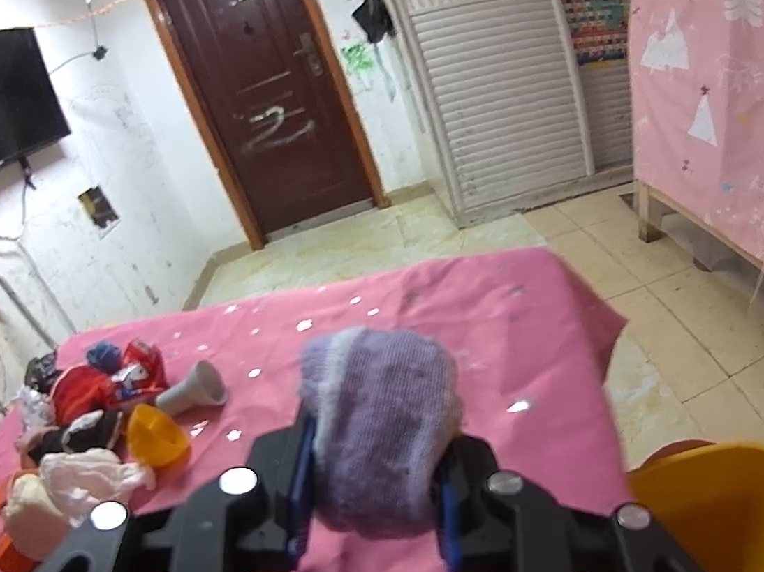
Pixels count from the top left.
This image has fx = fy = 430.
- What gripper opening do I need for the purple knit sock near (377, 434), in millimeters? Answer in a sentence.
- The true width of the purple knit sock near (377, 434) is 35mm.
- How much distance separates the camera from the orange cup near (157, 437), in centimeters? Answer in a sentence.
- Measured from the camera, the orange cup near (157, 437) is 23.7cm away.
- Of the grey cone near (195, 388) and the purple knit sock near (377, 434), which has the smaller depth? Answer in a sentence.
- Between the grey cone near (195, 388) and the purple knit sock near (377, 434), the one closer to the camera is the purple knit sock.
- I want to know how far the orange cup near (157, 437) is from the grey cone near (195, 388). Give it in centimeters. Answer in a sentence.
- The orange cup near (157, 437) and the grey cone near (195, 388) are 4.5cm apart.
